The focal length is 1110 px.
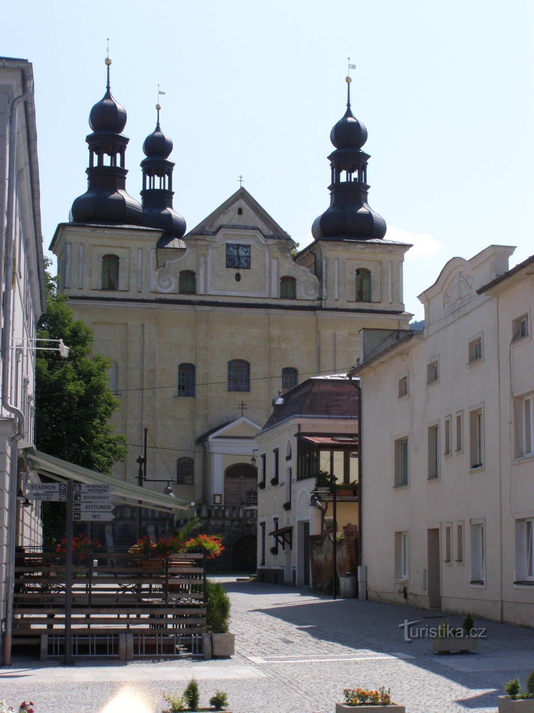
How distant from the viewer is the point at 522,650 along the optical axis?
15.6 meters

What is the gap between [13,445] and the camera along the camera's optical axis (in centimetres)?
1470

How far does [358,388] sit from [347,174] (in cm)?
3003

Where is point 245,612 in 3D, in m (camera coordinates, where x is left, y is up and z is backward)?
(0.47, -5.59, -24.41)

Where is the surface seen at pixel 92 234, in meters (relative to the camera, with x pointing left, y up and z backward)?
(8.69, 6.08, -55.38)

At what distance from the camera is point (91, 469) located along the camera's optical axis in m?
40.0

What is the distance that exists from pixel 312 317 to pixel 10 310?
40953 millimetres

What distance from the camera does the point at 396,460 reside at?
90.6ft

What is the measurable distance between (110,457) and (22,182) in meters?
25.0

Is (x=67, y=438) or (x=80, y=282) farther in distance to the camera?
(x=80, y=282)

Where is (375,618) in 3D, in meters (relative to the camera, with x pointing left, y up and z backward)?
(-2.13, -5.14, -21.84)

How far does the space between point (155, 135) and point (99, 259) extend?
1317 cm

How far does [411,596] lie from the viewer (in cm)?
2552

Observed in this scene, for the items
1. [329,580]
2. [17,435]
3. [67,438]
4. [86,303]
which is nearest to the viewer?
[17,435]

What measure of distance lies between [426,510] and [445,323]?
4.25m

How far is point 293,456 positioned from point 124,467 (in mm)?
16751

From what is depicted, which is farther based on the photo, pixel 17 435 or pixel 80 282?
pixel 80 282

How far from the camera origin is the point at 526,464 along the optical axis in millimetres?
19531

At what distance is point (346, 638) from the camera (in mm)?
17641

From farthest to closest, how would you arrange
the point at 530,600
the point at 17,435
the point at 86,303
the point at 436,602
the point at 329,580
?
1. the point at 86,303
2. the point at 329,580
3. the point at 436,602
4. the point at 530,600
5. the point at 17,435

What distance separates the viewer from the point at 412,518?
85.1ft

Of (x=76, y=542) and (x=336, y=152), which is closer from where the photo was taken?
(x=76, y=542)

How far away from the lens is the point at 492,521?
2094 cm
